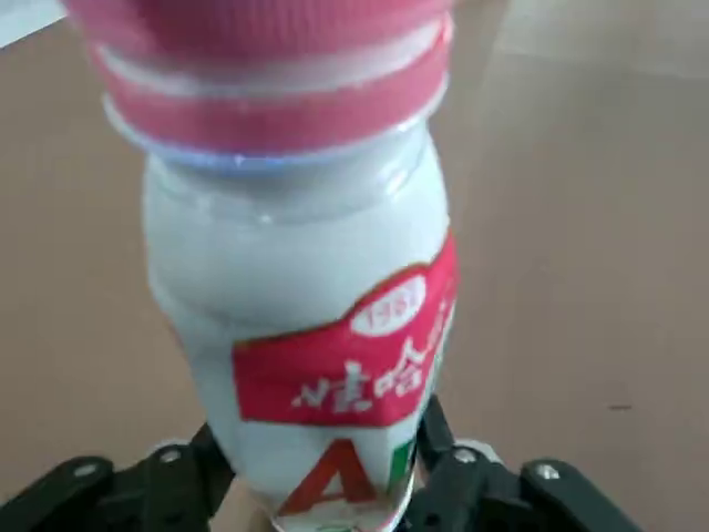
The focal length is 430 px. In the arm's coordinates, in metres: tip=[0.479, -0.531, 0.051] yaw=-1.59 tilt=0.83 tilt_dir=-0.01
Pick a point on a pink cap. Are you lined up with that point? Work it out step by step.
Pink cap: pixel (265, 55)
Going straight down, the gripper lands at: (341, 455)
Offset right in the image ≈ 0.002 m
Offset up in the image ≈ -0.016 m (measured parallel to the ground, though from here the point appears above the landing spot)
Image right, in the arm's axes = (cos(yaw), sin(yaw)) = (cos(-1.59), sin(-1.59)) = (-0.019, -1.000)
Image up, in the arm's axes = (-sin(yaw), cos(yaw)) = (1.000, -0.019)
Move = offset right * image right + offset up * image up = 0.002 * (-0.019, -1.000) + (-0.016) * (1.000, -0.019) = (-0.016, -0.002) m
New position = tip + move = (0.479, -0.531) + (-0.016, -0.002) = (0.463, -0.533) m
Length of the move = sqrt((-0.016)^2 + (-0.002)^2) = 0.016 m
Lined up (within 0.02 m)? 0.016 < 0.02, so yes
